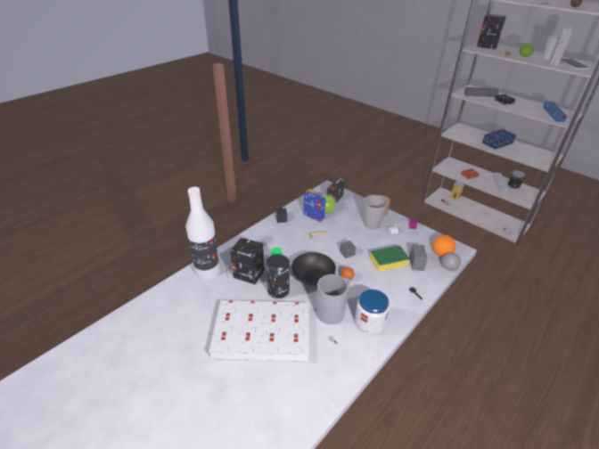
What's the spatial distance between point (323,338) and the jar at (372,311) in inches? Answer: 6.0 in.
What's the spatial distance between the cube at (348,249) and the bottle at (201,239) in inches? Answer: 18.1 in.
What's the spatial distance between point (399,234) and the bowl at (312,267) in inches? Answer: 14.0 in.
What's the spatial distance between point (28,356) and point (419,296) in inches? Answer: 70.9 in.
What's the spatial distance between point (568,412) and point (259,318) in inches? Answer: 58.9 in.
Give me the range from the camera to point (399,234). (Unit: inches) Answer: 55.6 in.
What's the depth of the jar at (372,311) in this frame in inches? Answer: 40.3 in.
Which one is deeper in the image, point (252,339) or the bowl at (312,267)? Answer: The bowl at (312,267).
